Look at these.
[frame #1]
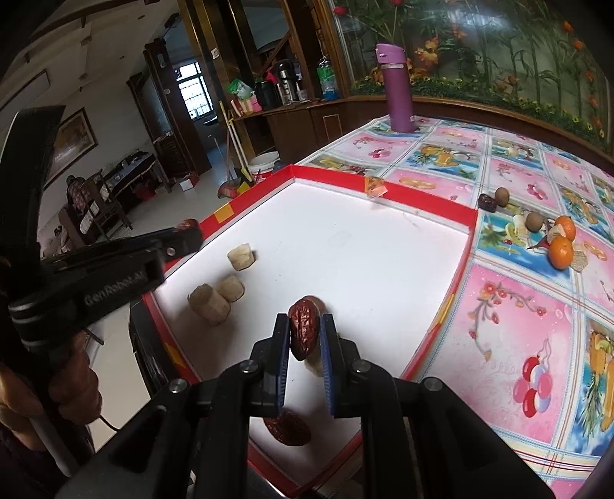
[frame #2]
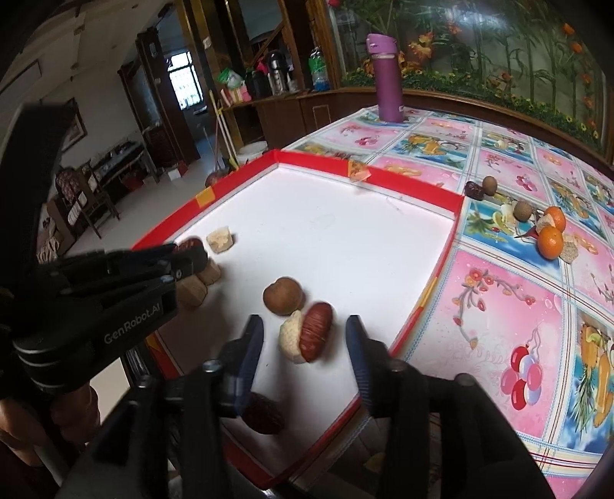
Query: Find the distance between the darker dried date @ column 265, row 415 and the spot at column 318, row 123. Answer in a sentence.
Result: It comes to 5.2 feet.
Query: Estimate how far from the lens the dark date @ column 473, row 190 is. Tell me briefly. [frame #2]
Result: Estimated at 0.7 feet.
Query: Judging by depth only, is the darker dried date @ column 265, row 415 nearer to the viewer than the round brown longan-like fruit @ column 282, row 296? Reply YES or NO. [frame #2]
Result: YES.
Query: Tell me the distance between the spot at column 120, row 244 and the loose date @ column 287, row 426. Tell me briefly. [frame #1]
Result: Somewhere around 0.5 feet.
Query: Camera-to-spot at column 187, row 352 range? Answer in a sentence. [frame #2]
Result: Its depth is about 0.5 feet.
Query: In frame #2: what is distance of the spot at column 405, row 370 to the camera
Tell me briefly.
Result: Approximately 0.2 feet.
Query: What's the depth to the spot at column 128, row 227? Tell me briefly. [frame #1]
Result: 8.5 feet or so.
